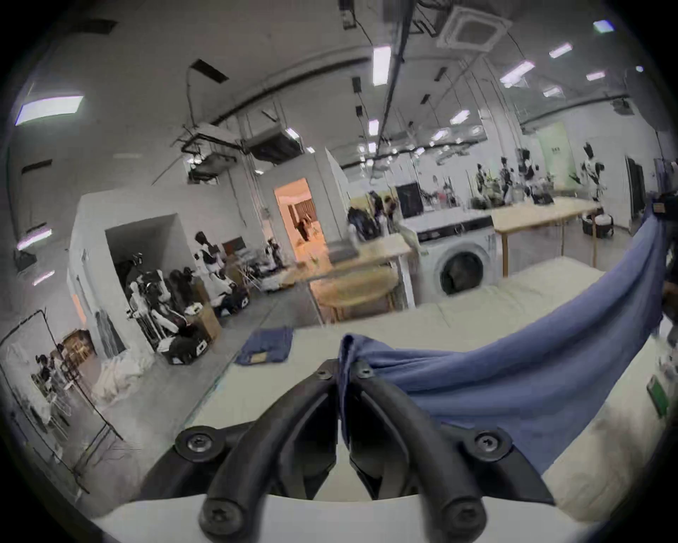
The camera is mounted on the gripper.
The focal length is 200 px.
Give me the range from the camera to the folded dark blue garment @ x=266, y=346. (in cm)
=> 86.1 centimetres
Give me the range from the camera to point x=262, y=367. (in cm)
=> 76.1 centimetres
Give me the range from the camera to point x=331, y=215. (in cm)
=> 598.8 centimetres
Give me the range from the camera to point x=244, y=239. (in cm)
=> 559.0 centimetres
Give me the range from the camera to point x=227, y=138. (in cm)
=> 325.2 centimetres
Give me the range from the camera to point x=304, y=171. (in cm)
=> 558.3 centimetres
